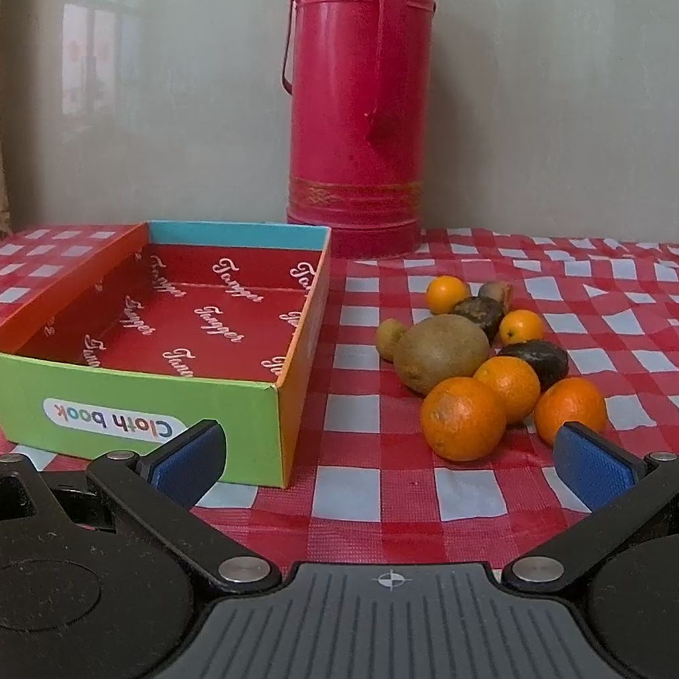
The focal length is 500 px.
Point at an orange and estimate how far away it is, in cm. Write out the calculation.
Position in the image: (464, 420)
Opposite edges: (420, 419), (505, 419)
Span in pixels = 505 - 420 = 85 px
True span: about 4.1 cm
Depth = focal length * true span / span in pixels = 500 * 4.1 / 85 = 24.1 cm
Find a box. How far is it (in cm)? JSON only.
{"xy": [181, 323], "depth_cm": 35.2}
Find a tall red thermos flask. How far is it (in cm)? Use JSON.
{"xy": [363, 9], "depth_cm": 40.9}
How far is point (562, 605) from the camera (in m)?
0.053
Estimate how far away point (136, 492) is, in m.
0.077
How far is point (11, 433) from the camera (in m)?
0.204
